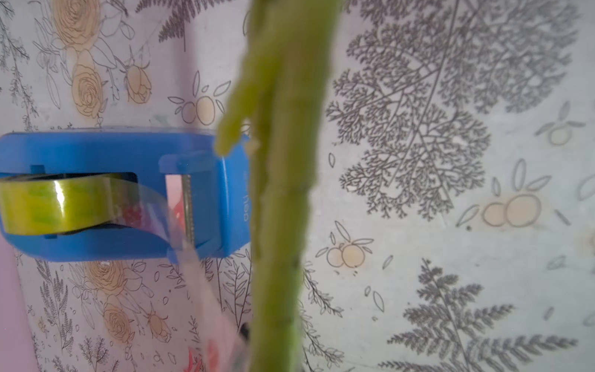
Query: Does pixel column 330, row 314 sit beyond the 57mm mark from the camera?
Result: Yep.
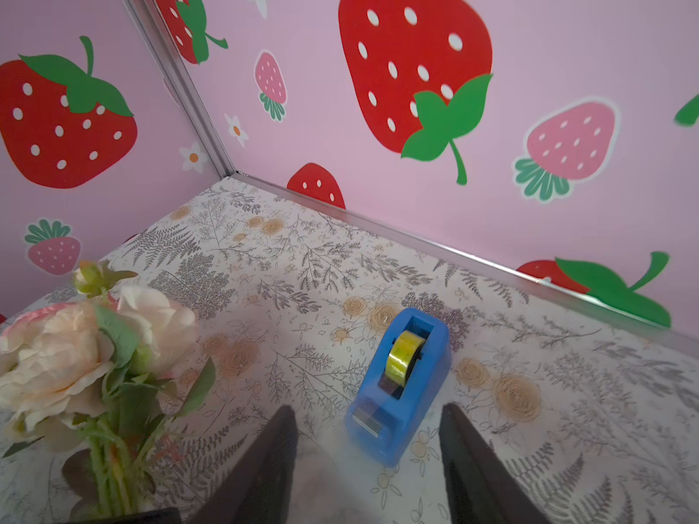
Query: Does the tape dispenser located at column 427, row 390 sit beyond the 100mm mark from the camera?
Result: Yep.
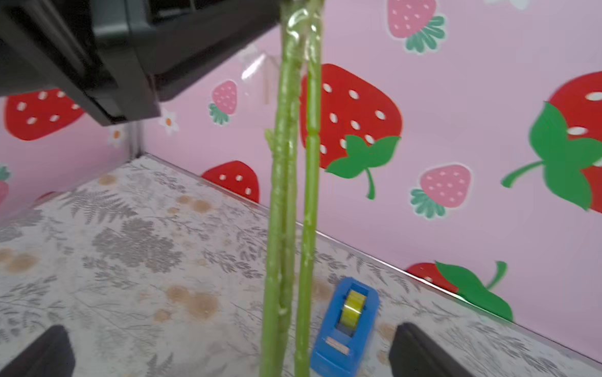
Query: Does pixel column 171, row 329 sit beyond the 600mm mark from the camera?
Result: Nope.
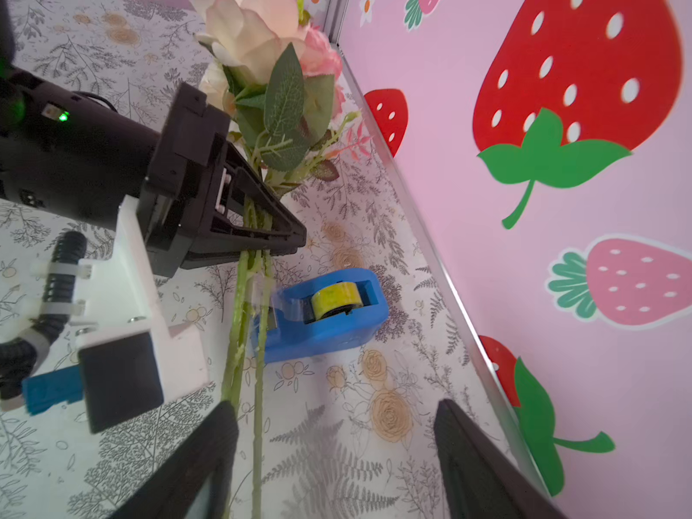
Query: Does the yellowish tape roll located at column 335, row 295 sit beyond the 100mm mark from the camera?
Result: Yep.
